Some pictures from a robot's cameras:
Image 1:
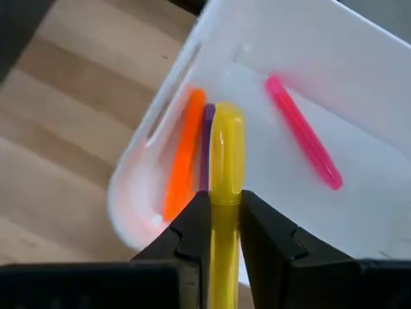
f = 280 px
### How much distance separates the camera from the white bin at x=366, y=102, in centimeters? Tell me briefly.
Around 20.0 centimetres.

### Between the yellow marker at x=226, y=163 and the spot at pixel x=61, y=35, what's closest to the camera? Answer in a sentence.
The yellow marker at x=226, y=163 is nearer the lens.

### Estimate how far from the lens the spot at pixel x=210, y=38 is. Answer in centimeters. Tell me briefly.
Roughly 19.7 centimetres from the viewpoint.

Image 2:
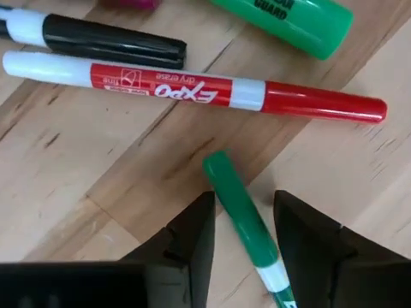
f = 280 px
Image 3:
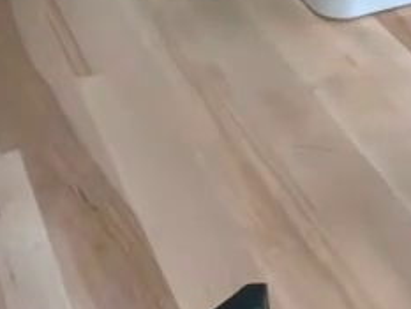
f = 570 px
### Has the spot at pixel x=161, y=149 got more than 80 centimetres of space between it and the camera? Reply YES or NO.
NO

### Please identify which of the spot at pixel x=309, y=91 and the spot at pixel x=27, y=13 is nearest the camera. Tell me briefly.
The spot at pixel x=309, y=91, I think.

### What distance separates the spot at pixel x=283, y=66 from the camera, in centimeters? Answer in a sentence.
Its depth is about 39.8 centimetres.

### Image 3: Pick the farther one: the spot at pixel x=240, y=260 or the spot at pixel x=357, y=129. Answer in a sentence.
The farther one is the spot at pixel x=357, y=129.

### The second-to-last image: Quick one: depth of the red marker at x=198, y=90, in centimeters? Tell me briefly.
Approximately 9.7 centimetres.

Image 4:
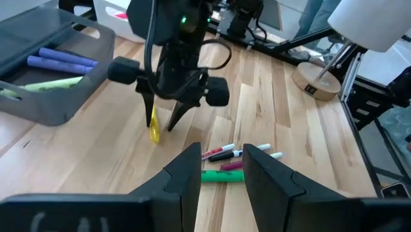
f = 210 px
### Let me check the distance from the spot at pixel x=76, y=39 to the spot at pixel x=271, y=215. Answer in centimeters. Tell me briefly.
About 48.5 centimetres apart.

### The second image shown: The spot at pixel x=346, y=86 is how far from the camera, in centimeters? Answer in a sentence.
The depth is 10.8 centimetres.

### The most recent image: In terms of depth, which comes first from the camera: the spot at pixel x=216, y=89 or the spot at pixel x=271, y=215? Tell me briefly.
The spot at pixel x=271, y=215, it seems.

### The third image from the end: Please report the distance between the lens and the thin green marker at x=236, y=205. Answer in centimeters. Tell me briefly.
10.6 centimetres from the camera.

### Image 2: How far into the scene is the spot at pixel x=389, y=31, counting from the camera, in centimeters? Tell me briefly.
About 10.7 centimetres from the camera.

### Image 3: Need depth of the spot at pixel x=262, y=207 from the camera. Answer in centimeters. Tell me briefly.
Around 31.1 centimetres.

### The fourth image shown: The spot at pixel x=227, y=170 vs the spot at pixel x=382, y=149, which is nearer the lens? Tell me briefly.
The spot at pixel x=227, y=170.

